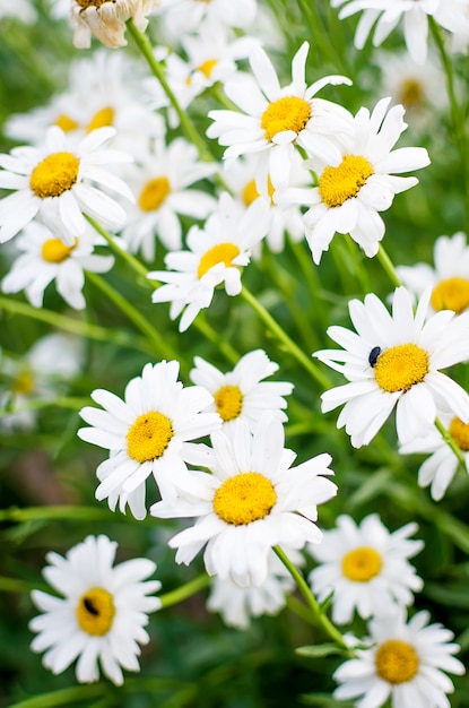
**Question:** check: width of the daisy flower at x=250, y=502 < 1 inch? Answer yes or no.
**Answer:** no

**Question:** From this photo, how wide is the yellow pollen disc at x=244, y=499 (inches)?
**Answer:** 0.6 inches

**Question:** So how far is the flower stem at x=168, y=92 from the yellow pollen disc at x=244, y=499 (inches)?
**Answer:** 5.3 inches

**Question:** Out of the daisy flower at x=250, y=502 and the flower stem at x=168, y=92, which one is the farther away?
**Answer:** the flower stem

